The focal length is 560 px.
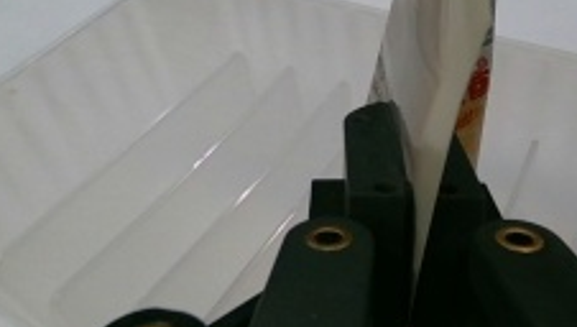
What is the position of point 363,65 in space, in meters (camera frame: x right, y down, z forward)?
(0.029, -0.037, 0.205)

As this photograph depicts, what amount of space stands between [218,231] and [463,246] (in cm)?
15.5

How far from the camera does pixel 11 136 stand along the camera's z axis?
0.679 feet

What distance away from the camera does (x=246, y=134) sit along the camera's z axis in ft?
0.736

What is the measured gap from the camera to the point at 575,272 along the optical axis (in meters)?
0.062

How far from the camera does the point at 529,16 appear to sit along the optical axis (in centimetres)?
32.8

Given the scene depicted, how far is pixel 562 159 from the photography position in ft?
0.582

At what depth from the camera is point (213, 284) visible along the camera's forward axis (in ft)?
0.719

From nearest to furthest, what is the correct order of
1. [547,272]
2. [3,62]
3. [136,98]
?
1. [547,272]
2. [136,98]
3. [3,62]

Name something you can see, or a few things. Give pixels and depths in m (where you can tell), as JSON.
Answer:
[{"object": "pouch", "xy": [450, 16]}, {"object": "bin", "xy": [121, 141], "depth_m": 0.238}]

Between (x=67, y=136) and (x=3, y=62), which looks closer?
(x=67, y=136)

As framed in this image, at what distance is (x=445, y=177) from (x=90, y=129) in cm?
17.8

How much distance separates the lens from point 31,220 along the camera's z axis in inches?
8.57

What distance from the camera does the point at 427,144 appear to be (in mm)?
80

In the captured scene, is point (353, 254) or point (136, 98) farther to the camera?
point (136, 98)

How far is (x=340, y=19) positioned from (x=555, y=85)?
0.079m

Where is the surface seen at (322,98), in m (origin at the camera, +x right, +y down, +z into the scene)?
(0.014, -0.026, 0.222)

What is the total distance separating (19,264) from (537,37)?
285mm
